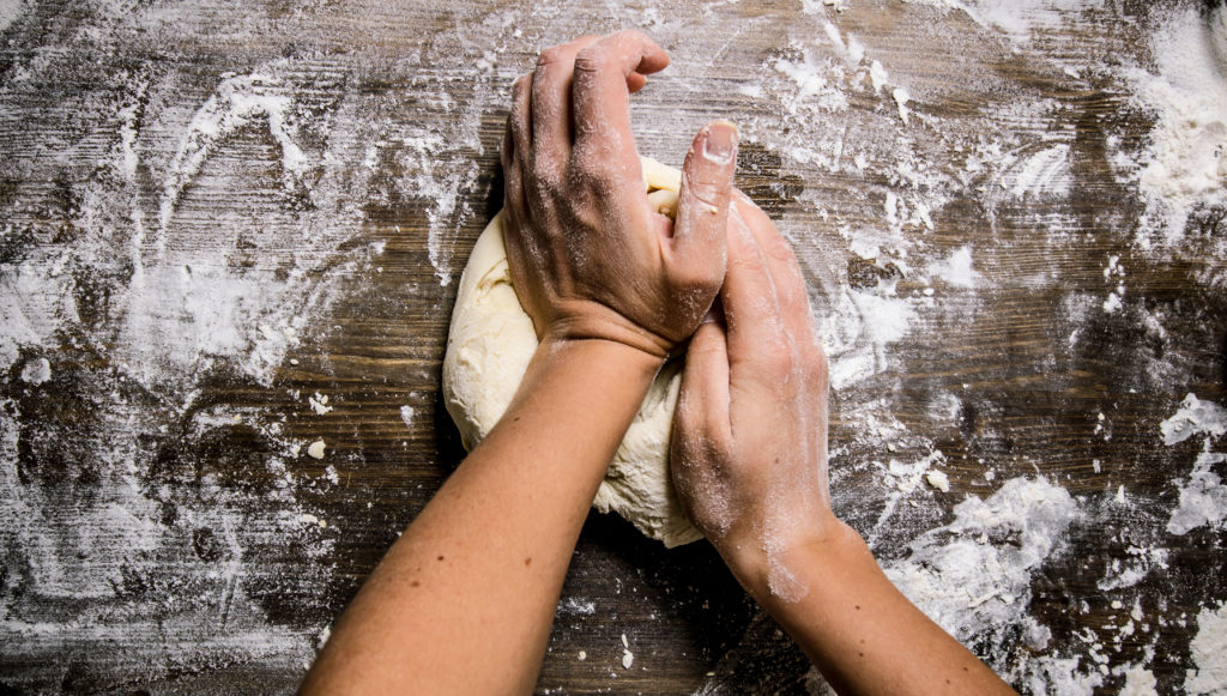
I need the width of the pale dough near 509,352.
168 millimetres
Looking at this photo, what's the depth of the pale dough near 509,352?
377 millimetres
